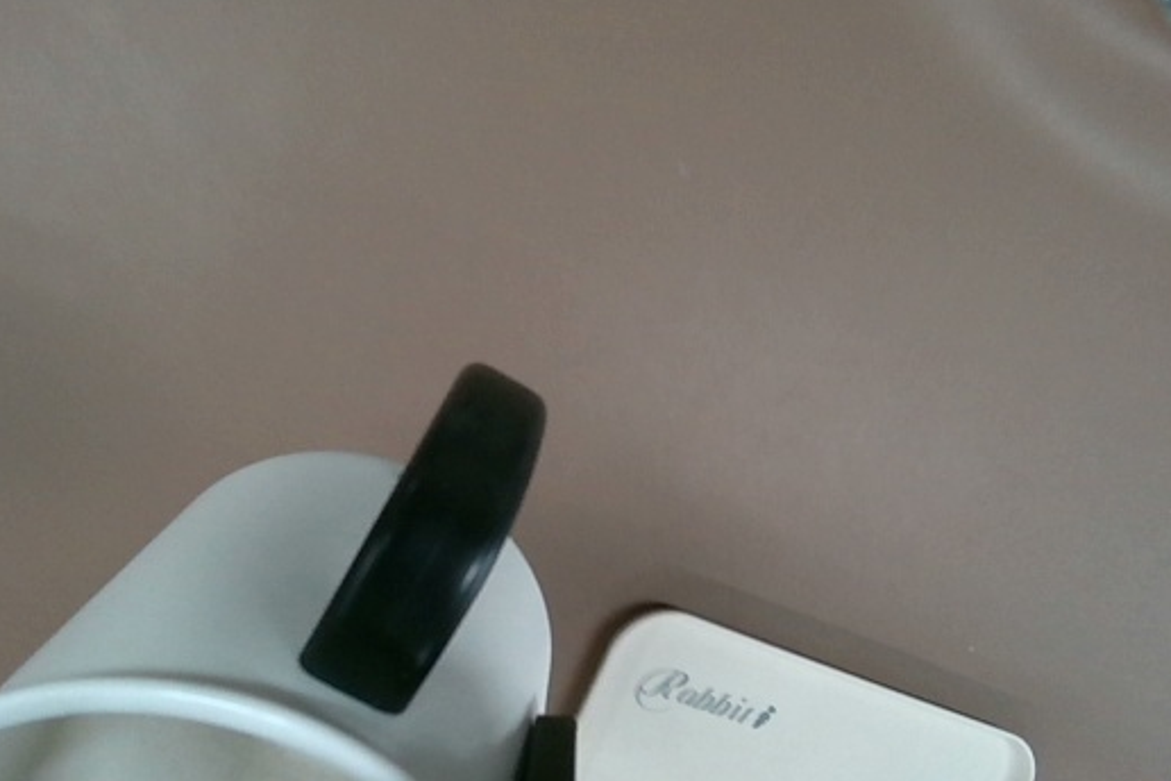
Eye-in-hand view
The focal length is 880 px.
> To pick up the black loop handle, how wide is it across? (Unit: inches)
0.6
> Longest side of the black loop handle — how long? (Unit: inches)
1.7
